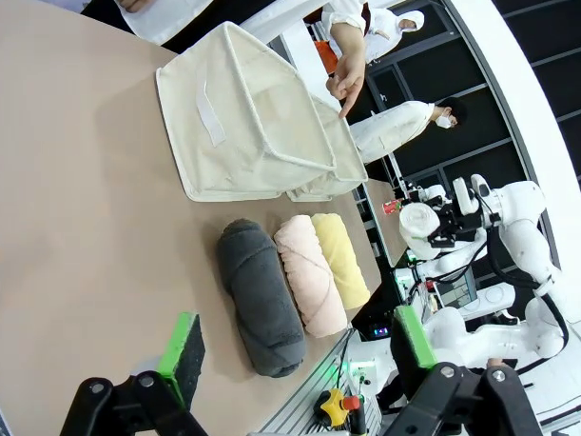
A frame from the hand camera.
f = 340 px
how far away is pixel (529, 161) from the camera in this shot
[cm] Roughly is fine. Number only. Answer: 367
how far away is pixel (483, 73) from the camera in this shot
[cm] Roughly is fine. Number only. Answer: 389
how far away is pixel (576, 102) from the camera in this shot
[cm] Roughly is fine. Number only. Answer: 325
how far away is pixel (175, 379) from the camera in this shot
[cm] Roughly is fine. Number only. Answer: 11
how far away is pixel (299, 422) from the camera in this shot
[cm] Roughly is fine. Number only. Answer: 72
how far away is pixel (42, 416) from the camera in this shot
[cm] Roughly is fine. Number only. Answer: 18
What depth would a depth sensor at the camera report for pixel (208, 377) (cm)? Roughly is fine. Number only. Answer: 36
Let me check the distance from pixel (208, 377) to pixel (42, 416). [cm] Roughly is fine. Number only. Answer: 21
